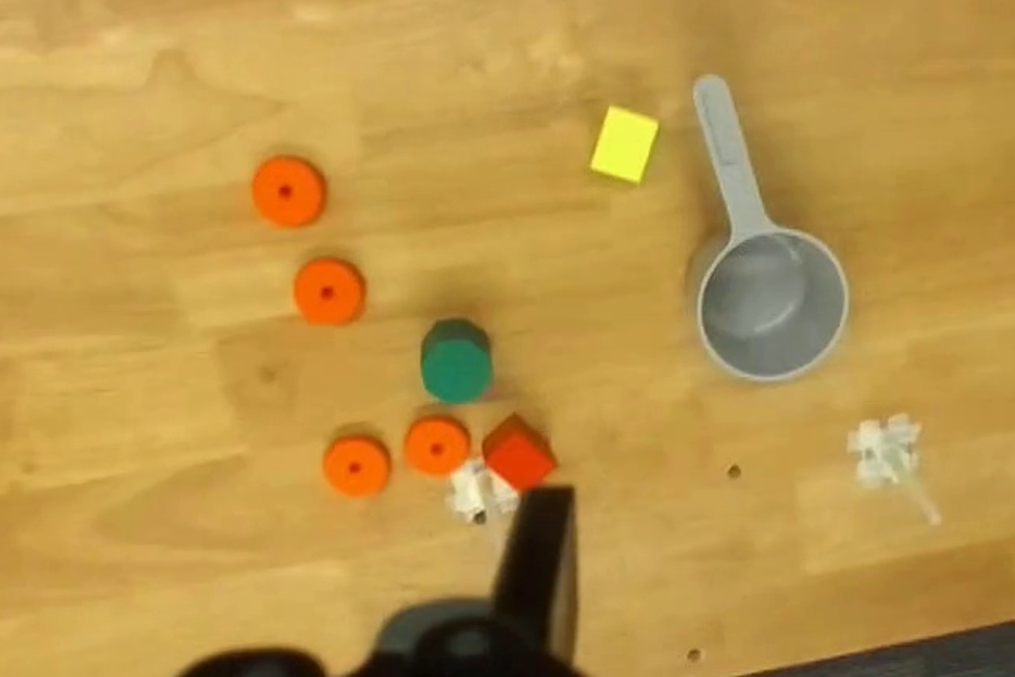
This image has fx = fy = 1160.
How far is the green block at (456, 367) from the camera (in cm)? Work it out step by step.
Real size ≈ 4.6 cm
Edges: (456, 319), (456, 403)
Size in pixels = 403 - 319 = 84 px
Distance = focal length * real size / size in pixels = 1160 * 4.6 / 84 = 63.5 cm
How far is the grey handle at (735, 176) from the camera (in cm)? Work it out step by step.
Real size ≈ 8.5 cm
Edges: (707, 76), (752, 234)
Size in pixels = sqrt((752 - 707)^2 + (234 - 76)^2) = 164 px
Distance = focal length * real size / size in pixels = 1160 * 8.5 / 164 = 60.1 cm
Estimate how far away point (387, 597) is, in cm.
71.8
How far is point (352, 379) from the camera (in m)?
0.665
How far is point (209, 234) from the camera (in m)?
0.624
